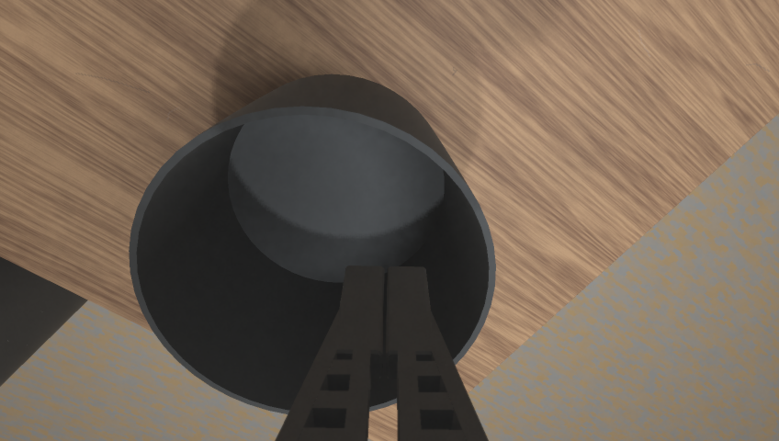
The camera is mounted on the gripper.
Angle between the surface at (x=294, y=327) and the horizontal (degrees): 89°
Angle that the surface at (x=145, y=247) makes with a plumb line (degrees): 0°
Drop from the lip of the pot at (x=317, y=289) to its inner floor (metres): 0.084 m
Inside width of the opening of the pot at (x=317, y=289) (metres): 0.108 m
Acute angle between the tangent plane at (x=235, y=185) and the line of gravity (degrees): 90°
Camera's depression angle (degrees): 65°
